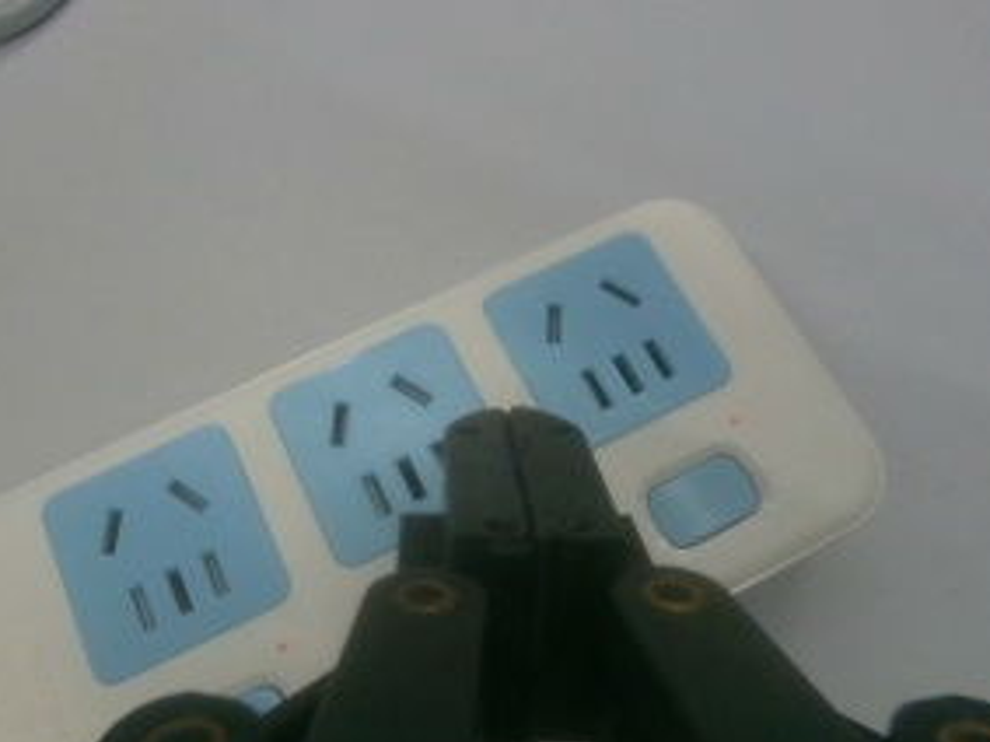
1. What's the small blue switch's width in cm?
Around 1.1 centimetres, I'd say.
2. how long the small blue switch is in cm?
1.9 centimetres or so.
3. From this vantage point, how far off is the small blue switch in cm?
Depth: 12.6 centimetres.
